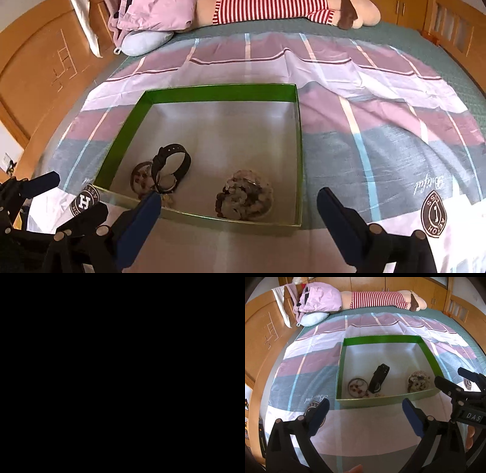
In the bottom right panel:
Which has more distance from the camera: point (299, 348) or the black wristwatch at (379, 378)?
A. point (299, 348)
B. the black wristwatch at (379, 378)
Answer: A.
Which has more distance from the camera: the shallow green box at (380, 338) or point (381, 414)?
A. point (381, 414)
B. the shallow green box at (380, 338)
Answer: B.
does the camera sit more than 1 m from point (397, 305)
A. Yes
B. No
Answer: B.
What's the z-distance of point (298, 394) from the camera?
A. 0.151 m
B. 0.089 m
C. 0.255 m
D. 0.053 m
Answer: C.
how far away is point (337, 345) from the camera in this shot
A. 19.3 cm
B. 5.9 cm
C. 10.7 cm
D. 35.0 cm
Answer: D.
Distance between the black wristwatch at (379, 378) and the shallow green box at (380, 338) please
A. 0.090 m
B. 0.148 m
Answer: B.
